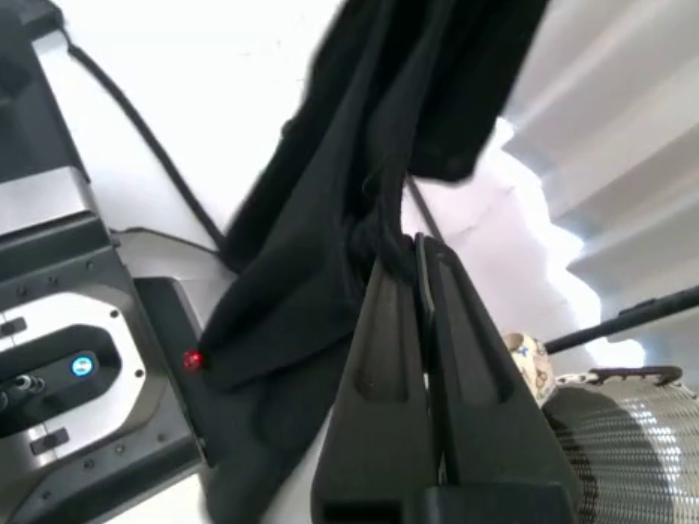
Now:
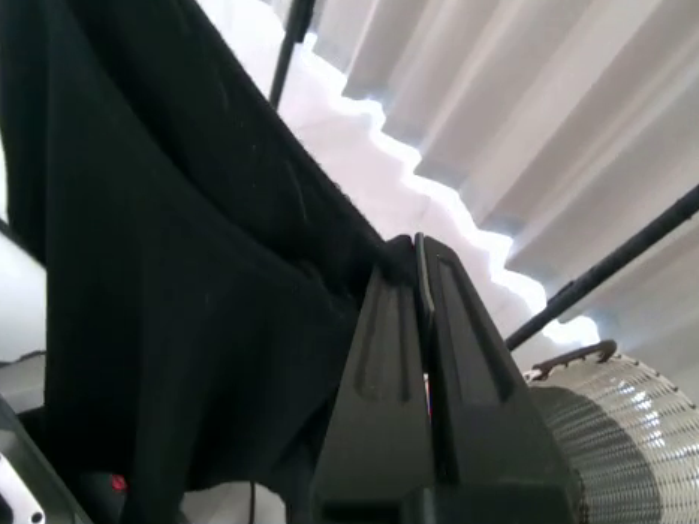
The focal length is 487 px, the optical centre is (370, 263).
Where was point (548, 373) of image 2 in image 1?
[604, 380]
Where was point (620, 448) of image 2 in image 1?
[647, 471]
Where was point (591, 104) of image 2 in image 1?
out of view
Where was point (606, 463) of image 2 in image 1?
[628, 480]
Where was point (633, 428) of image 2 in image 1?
[668, 457]
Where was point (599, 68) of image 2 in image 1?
out of view
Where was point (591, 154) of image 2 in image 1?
out of view
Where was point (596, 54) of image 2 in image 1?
out of view
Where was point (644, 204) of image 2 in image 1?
out of view
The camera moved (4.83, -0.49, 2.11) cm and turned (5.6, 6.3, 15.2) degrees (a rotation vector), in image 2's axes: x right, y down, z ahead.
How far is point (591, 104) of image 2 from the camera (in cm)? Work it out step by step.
Match in image 1: out of view, so can't triangulate
Depth by eye ≈ 114.7 cm
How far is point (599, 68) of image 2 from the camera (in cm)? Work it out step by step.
Match in image 1: out of view, so can't triangulate
Depth by eye ≈ 110.2 cm
